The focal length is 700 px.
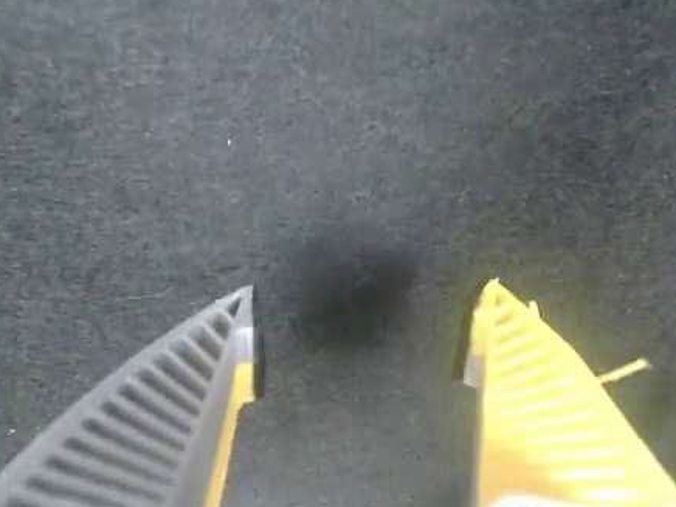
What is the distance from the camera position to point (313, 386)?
0.559 ft

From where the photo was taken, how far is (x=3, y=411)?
0.568ft

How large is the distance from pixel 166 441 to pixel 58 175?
6.5 centimetres

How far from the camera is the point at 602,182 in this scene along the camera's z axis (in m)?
0.14

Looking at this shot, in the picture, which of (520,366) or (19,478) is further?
(520,366)

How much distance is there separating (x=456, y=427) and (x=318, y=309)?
0.05 m

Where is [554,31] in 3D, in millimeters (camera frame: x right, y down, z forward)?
(37, -38, 118)

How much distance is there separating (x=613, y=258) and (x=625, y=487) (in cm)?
6.9

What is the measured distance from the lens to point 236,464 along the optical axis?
0.19 metres

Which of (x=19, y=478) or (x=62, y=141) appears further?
(x=62, y=141)

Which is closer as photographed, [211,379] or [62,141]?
[211,379]

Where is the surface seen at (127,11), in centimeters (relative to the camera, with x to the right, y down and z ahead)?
(-3.5, -4.0, 11.5)

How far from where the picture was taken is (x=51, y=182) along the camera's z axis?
0.14 meters

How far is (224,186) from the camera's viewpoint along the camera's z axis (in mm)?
136

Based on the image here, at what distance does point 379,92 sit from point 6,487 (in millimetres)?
83

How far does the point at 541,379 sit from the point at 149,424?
58 millimetres

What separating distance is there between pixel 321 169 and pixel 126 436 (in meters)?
0.06

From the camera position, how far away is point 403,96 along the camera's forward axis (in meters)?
0.12

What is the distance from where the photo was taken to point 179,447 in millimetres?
92

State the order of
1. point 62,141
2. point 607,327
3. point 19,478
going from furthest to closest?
1. point 607,327
2. point 62,141
3. point 19,478

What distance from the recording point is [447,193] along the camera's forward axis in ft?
0.45

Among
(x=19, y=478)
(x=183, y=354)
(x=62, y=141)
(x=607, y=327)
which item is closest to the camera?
(x=19, y=478)

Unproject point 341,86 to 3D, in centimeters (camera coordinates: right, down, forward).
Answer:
(0.1, -3.0, 12.3)
